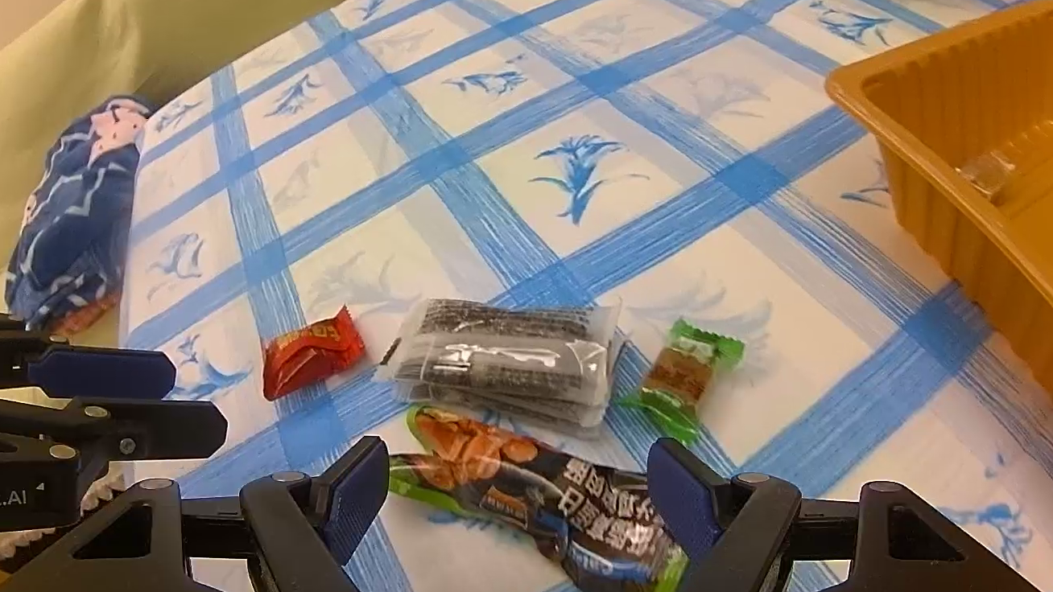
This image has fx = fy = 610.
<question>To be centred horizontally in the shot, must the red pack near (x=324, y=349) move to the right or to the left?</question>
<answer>right</answer>
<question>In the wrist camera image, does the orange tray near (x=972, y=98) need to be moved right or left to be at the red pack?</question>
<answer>left</answer>
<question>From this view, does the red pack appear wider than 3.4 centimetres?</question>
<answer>nope</answer>
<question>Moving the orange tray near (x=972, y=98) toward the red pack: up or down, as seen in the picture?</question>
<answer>down</answer>
